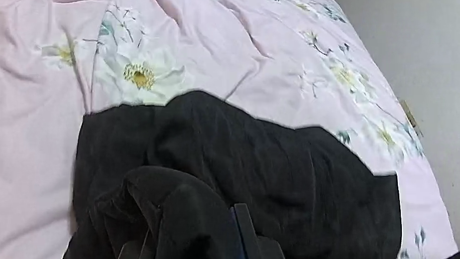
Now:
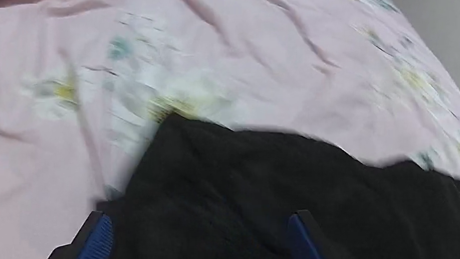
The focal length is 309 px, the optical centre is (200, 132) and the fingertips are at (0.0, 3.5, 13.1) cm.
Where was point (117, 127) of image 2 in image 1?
[102, 76]
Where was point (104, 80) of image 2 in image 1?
[94, 47]
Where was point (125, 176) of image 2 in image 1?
[105, 106]
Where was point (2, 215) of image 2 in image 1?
[16, 126]
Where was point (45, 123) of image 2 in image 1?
[50, 71]
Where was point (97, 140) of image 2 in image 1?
[87, 83]
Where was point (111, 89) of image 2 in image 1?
[99, 53]
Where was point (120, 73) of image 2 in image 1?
[105, 43]
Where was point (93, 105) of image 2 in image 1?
[86, 62]
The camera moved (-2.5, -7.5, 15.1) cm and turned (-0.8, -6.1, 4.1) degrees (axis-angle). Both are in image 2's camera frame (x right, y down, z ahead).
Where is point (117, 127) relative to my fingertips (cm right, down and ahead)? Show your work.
Match in image 1: (102, 76)
Lens distortion: small
Corrected for the turn = (102, 76) rotated by (0.8, 6.1, -4.1) degrees = (133, 79)
Parallax in y = 79 - 127 = -48 px
Pixels from centre = 79 - 132 = -53 px
Depth = (focal length * move down - pixels from centre * move ahead) / parallax = (309 * (-7.5) - (-53) * 15.1) / (-48) = (-2317.5 - (-800.3)) / (-48) = -1517.2 / (-48) = 31.6 cm
Right of the camera ~ -8.7 cm
Down from the camera ~ -0.5 cm
From the fingertips = (right, down, depth) - fingertips = (-8.7, -0.5, 31.6) - (0.0, 3.5, 13.1) = (-8.7, -4.0, 18.5) cm
Between the fingers? no
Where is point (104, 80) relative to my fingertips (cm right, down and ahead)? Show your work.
Match in image 1: (94, 47)
Lens distortion: too large to triangulate
Depth ~ 33.6 cm
Right of the camera ~ -10.9 cm
Down from the camera ~ -6.0 cm
From the fingertips = (right, down, depth) - fingertips = (-10.9, -6.0, 33.6) - (0.0, 3.5, 13.1) = (-10.9, -9.5, 20.5) cm
Between the fingers? no
